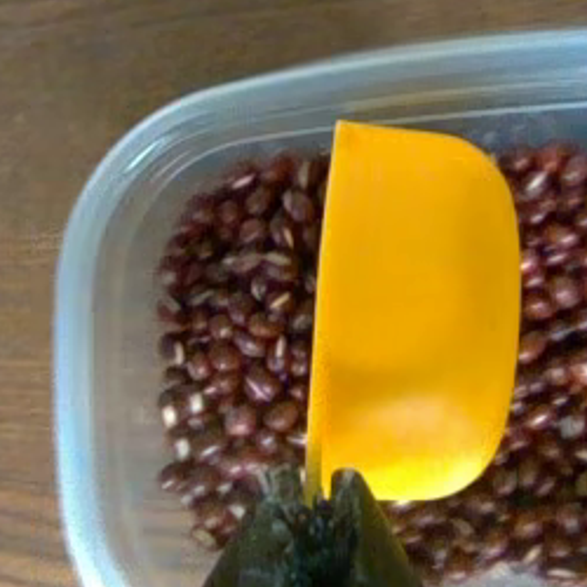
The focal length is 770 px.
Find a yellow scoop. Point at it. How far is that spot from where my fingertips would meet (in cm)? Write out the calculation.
Where the fingertips would meet: at (322, 507), depth ≈ 9.5 cm
Yellow scoop: at (416, 278), depth ≈ 11.3 cm
Forward = object depth − fingertip depth = 11.3 − 9.5 = 1.8 cm
Right of the fingertips ≈ 1.4 cm
Down from the fingertips ≈ -2.7 cm
Straight-line distance = √(forward² + right² + down²) = √(1.8² + 1.4² + (-2.7)²) = 3.5 cm
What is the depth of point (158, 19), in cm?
23.0
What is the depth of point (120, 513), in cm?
15.0
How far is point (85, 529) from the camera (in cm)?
14.5
